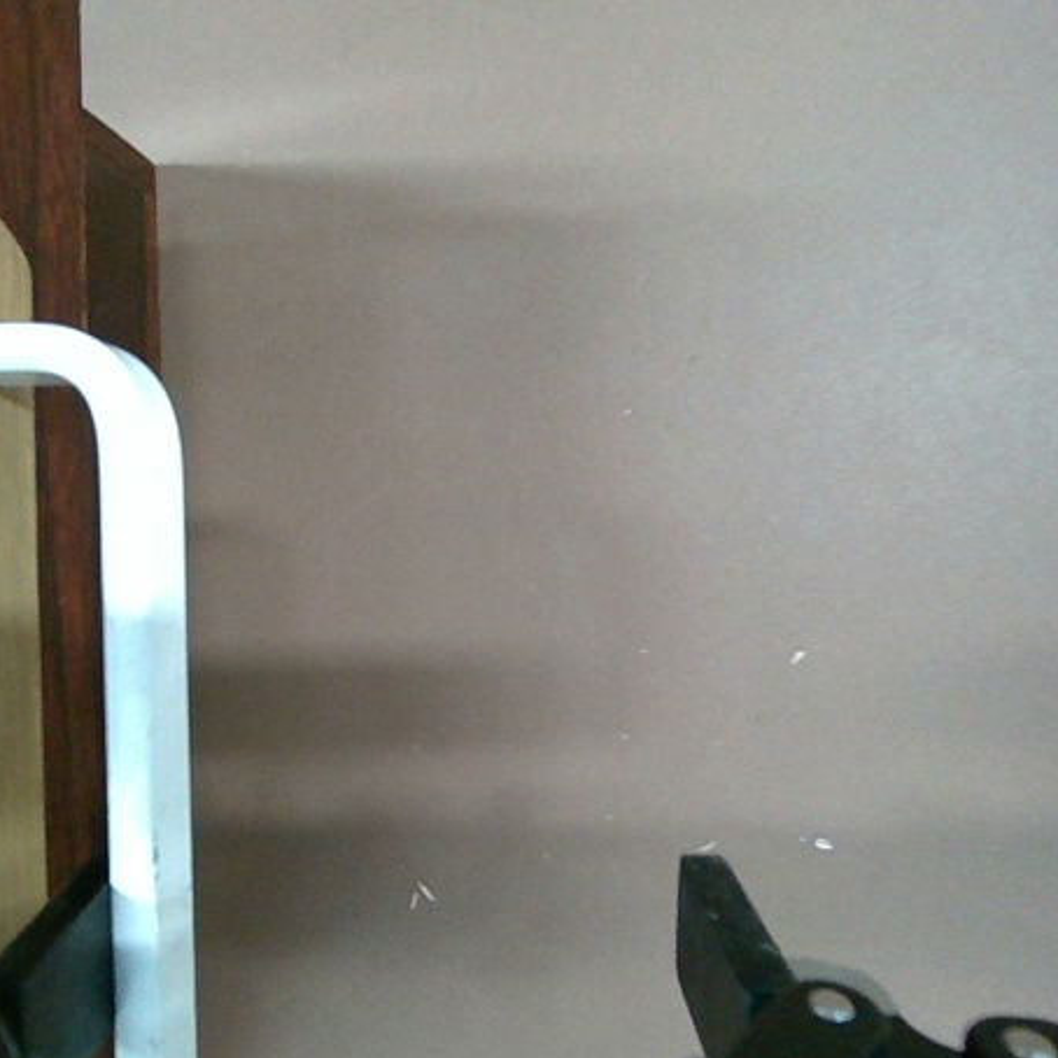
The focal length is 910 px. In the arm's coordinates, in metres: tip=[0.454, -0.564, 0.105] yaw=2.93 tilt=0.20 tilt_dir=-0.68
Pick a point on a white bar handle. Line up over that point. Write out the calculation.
White bar handle: pixel (145, 635)
Spot straight below the gripper: (506, 770)
Offset right in the image ≈ -0.026 m
Offset up in the image ≈ 0.053 m
Image right, in the arm's axes = (cos(yaw), sin(yaw)) = (cos(2.93), sin(2.93)) = (-0.978, 0.210)
Image up, in the arm's axes = (-sin(yaw), cos(yaw)) = (-0.210, -0.978)
Move = offset right × image right + offset up × image up = -0.026 × (-0.978, 0.210) + 0.053 × (-0.210, -0.978) = (0.014, -0.057) m
New position = tip + move = (0.454, -0.564) + (0.014, -0.057) = (0.468, -0.621) m
Length of the move = √(0.014² + (-0.057)²) = 0.059 m
Lined up to begin with (within 0.02 m)? 0.059 ≥ 0.02, so no
